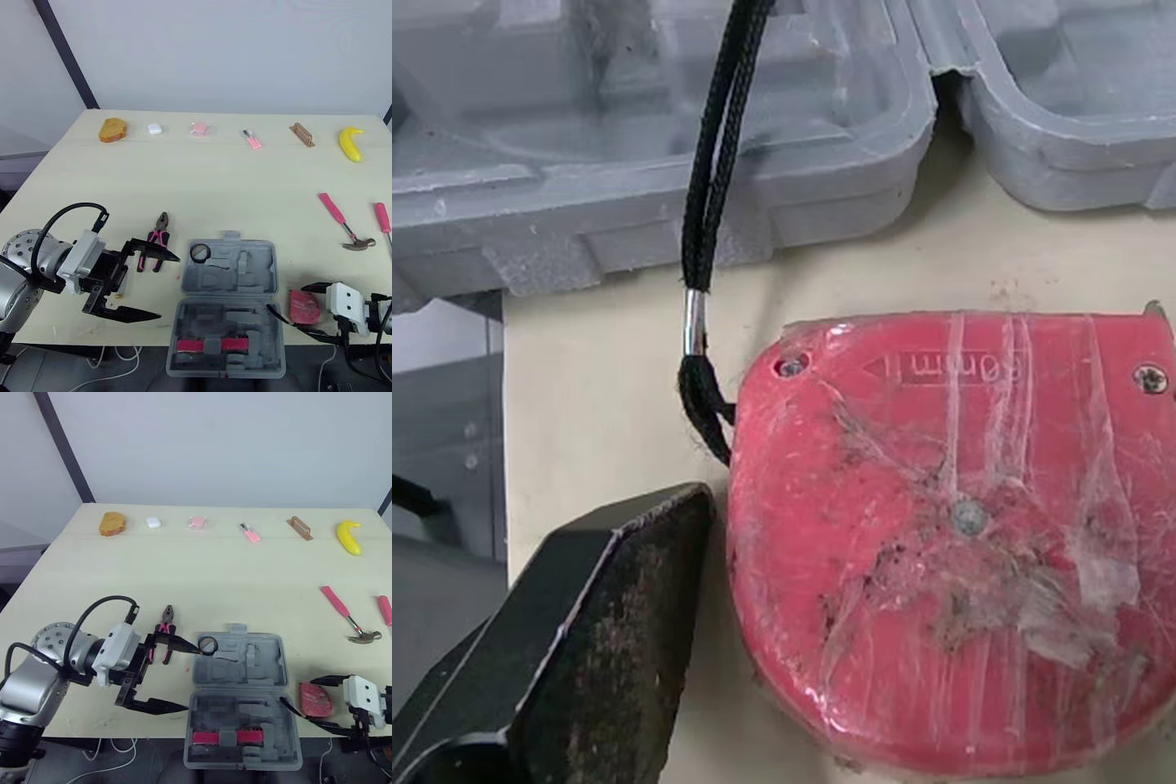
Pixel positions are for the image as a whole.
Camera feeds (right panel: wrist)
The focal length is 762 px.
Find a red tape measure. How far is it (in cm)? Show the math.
Pixel: (964, 539)
Edge pixels: (971, 313), (971, 776)
Apparent size = 776 − 313 = 463 px
True size ≈ 5.4 cm
Depth = focal length × true size / apparent size = 762 × 5.4 / 463 = 8.9 cm
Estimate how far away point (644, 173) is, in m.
0.099
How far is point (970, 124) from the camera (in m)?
0.123
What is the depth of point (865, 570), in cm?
8.2
